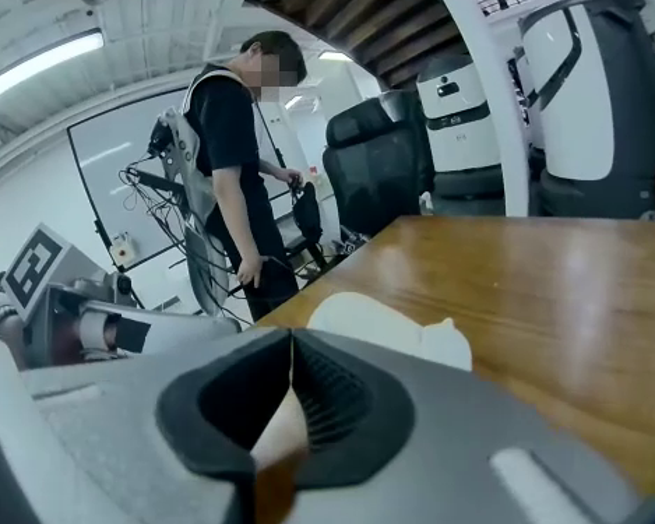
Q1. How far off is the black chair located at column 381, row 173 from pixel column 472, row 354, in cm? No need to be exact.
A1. ~88 centimetres

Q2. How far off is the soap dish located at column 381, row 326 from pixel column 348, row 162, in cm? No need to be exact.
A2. ~97 centimetres

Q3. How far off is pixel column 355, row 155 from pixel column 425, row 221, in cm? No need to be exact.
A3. ~62 centimetres

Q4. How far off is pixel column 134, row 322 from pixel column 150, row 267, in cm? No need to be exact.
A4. ~264 centimetres

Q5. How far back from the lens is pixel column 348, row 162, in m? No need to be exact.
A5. ~1.00 metres

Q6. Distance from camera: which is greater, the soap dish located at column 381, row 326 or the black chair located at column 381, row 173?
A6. The black chair

